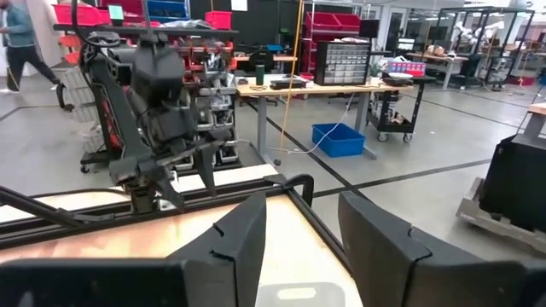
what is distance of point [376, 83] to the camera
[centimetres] 275.9
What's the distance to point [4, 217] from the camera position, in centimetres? 61.4
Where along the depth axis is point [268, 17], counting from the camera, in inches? 183.2
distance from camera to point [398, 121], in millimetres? 3480
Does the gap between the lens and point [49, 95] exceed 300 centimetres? Yes
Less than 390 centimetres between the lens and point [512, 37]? No
